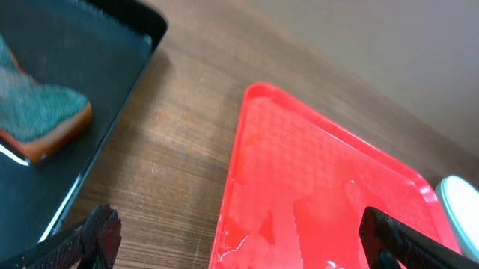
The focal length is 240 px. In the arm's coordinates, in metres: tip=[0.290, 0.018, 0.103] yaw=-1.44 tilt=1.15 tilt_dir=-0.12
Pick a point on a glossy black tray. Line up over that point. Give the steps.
Glossy black tray: at (82, 43)
Going straight down, the gripper lands at: (161, 260)
Error right in the picture ~ -0.114 m
Error up in the picture ~ 0.179 m
Picture right, in the arm's axes = (cos(yaw), sin(yaw)) = (cos(-1.44), sin(-1.44)) = (0.130, -0.991)
Picture up, in the arm's axes = (-sin(yaw), cos(yaw)) = (0.991, 0.130)
Move = error right * picture right + error up * picture up = -0.114 * (0.130, -0.991) + 0.179 * (0.991, 0.130) = (0.163, 0.136) m
Target = tip + move = (0.290, 0.018) + (0.163, 0.136) = (0.453, 0.154) m
Distance to move = sqrt(0.163**2 + 0.136**2) = 0.212 m
Lined up to begin with (within 0.02 m)? 0.212 >= 0.02, so no
